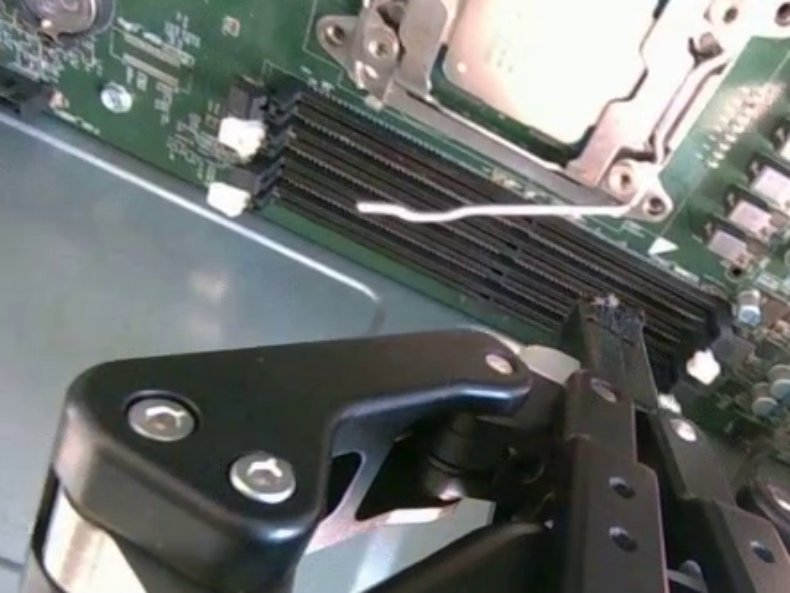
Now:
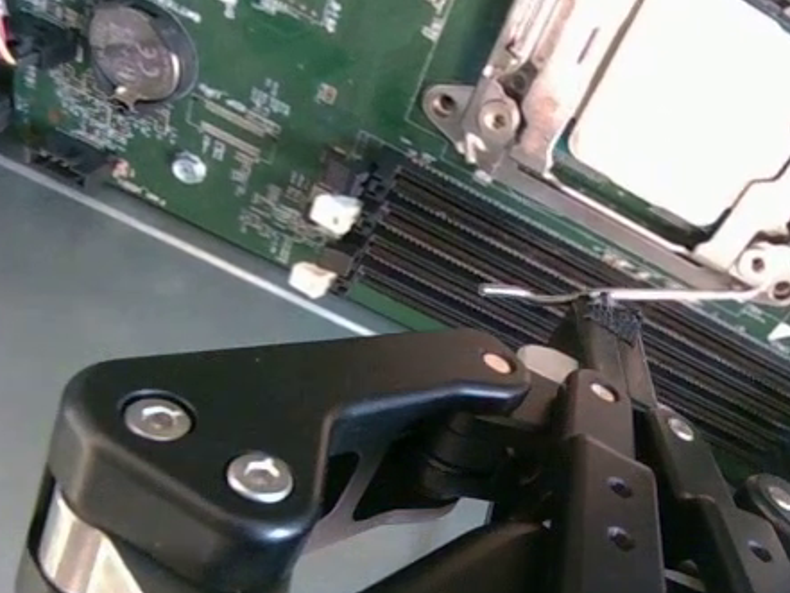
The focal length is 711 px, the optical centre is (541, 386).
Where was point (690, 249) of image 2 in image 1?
[563, 167]
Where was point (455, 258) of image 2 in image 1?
[358, 180]
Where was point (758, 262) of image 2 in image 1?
[626, 178]
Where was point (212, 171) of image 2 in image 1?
[137, 100]
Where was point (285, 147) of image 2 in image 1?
[200, 77]
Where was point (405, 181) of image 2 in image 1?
[307, 107]
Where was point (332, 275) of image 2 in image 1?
[246, 194]
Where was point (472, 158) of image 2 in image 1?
[362, 84]
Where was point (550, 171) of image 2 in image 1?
[431, 95]
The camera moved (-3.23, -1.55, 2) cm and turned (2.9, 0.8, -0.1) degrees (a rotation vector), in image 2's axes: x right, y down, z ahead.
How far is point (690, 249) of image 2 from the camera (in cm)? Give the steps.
In image 1: (563, 167)
Lens distortion: small
Without the rotation = (563, 167) rotated by (-2.9, -0.8, 0.1) degrees = (553, 206)
Parallax in x = 553 - 690 = -137 px
Pixels from centre = 553 - 541 = 12 px
Depth = (focal length * move right - pixels from centre * move ahead) / parallax = (711 * (-3.23) - 12 * 2) / (-137) = (-2296.53 - 24) / (-137) = -2320.53 / (-137) = 16.9 cm
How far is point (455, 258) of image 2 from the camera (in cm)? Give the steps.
In image 1: (358, 180)
Lens distortion: small
Without the rotation = (358, 180) rotated by (-2.9, -0.8, 0.1) degrees = (350, 217)
Parallax in x = 350 - 455 = -105 px
Pixels from centre = 350 - 541 = -191 px
Depth = (focal length * move right - pixels from centre * move ahead) / parallax = (711 * (-3.23) - (-191) * 2) / (-105) = (-2296.53 - (-382)) / (-105) = -1914.53 / (-105) = 18.2 cm
